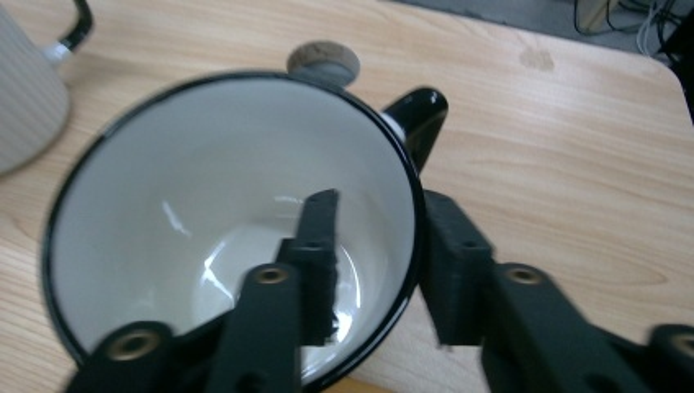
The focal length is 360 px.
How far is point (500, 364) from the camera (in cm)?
6.7
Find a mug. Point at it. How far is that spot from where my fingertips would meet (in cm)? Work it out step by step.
Where the fingertips would meet: pixel (373, 217), depth ≈ 11.2 cm
Mug: pixel (195, 176), depth ≈ 14.2 cm
Forward = object depth − fingertip depth = 14.2 − 11.2 = 3.0 cm
Right of the fingertips ≈ -6.9 cm
Down from the fingertips ≈ -1.5 cm
Total distance = √(forward² + right² + down²) = √(3.0² + (-6.9)² + (-1.5)²) = 7.7 cm
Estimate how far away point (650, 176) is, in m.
0.214
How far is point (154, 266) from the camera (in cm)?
13.3
